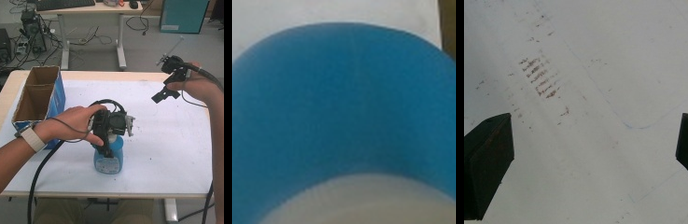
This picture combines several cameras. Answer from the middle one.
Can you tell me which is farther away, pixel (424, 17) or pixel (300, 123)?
Pixel (424, 17)

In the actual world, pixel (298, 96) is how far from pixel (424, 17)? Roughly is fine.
~0.17 m

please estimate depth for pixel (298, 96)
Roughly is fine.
~0.09 m

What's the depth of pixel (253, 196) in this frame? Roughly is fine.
~0.08 m

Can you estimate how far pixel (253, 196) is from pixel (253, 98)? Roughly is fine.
~0.02 m

